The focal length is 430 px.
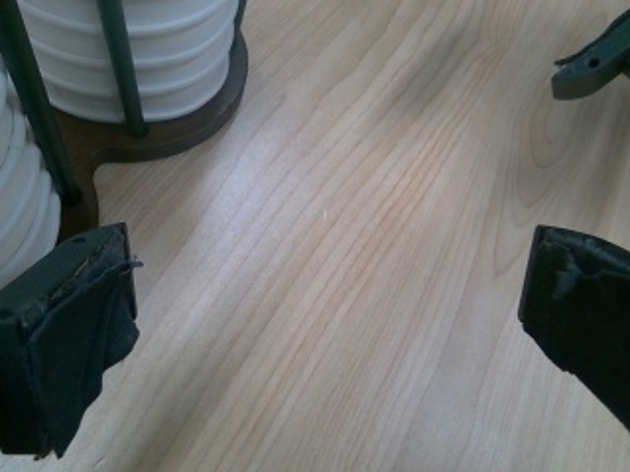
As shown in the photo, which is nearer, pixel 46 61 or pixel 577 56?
pixel 46 61

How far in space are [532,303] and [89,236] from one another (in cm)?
9.0

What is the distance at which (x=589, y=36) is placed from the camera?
0.304 m

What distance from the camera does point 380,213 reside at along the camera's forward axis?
195 millimetres

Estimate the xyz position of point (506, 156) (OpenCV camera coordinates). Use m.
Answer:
(0.101, -0.042, 0.232)

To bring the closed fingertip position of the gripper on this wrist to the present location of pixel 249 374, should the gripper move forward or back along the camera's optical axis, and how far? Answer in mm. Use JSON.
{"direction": "forward", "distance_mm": 36}

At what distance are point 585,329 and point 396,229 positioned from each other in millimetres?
116

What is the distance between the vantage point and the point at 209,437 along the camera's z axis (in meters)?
0.138

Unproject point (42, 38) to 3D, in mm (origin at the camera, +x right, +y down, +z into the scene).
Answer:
(-86, -62, 127)

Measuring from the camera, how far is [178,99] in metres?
0.163

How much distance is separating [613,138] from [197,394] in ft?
0.887

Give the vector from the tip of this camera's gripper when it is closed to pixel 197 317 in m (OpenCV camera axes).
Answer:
(-0.044, 0.022, 0.039)

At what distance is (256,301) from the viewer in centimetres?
16.1

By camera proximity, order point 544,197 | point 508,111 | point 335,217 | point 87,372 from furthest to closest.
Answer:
point 508,111
point 544,197
point 335,217
point 87,372

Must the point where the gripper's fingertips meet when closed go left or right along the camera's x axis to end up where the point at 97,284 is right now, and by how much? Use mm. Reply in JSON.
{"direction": "left", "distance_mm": 41}

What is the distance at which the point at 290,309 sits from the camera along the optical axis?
164 mm

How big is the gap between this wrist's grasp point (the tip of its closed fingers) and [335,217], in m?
0.075

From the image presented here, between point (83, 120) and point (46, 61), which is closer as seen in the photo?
point (46, 61)

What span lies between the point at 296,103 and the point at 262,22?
5.5 cm

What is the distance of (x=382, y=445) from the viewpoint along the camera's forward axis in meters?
0.153

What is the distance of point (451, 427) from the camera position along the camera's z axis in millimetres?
163

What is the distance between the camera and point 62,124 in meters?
0.156

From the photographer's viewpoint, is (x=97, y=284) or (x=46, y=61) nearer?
(x=97, y=284)

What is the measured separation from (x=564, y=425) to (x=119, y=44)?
213 millimetres

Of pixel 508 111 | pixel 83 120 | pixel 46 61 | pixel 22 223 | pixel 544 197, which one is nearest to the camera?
pixel 22 223

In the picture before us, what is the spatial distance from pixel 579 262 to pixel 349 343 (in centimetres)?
9.9

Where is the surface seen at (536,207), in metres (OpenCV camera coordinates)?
(0.111, -0.014, 0.223)
